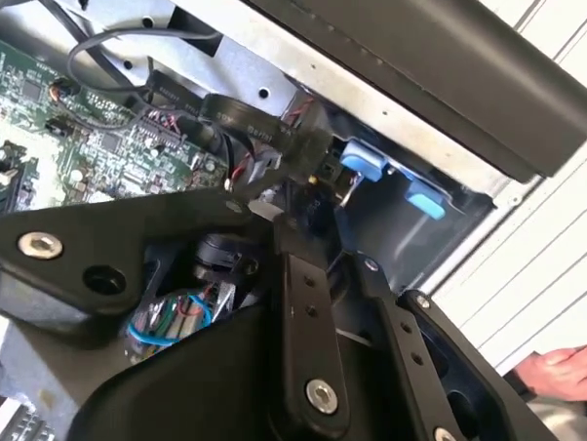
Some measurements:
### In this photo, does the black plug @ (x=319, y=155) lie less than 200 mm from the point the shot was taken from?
Yes.

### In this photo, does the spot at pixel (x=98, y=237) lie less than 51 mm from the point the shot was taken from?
No.

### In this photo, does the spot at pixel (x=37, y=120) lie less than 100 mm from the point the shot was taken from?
No.

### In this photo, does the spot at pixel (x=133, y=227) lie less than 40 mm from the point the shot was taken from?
No.

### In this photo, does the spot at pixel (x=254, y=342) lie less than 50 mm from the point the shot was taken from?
No.

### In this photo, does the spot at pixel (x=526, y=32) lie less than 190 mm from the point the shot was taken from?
No.

